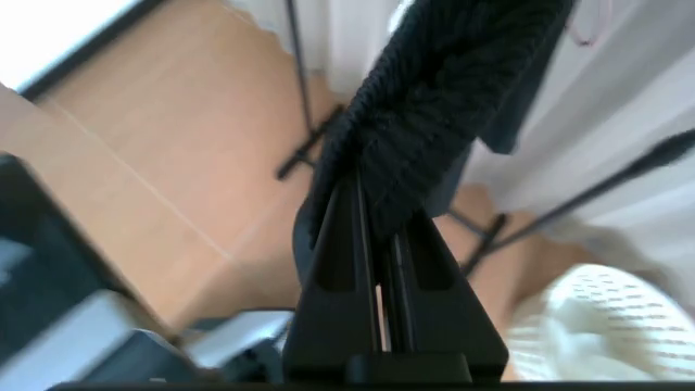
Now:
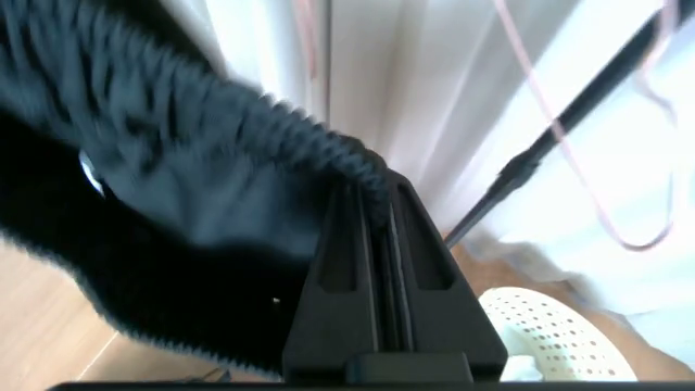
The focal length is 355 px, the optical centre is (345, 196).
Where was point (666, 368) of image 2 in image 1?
out of view
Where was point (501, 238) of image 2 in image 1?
[588, 219]
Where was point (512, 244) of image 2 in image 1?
[596, 227]
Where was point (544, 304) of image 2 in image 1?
[629, 287]
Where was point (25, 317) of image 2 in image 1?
[145, 240]
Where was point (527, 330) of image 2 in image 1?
[600, 310]
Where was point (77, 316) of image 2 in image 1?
[185, 244]
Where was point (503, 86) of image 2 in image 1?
[643, 66]
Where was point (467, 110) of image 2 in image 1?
[589, 88]
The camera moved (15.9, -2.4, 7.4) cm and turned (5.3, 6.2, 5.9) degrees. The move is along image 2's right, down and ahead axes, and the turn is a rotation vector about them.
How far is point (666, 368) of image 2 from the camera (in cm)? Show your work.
In image 1: out of view, so can't triangulate
Estimated depth ≈ 113.6 cm
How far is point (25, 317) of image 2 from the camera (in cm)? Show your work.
In image 1: (145, 240)
Lens distortion: small
Without the rotation = (145, 240) rotated by (-5.3, -6.2, -5.9) degrees = (94, 303)
Shift in x = 94 − 25 = 69 px
Pixels from centre = 94 − 345 = -251 px
Depth = (focal length × move right − pixels from centre × move ahead) / shift = (355 × 15.9 − (-251) × 7.4) / 69 = (5644.5 − (-1857.4)) / 69 = 7501.9 / 69 = 108.7 cm
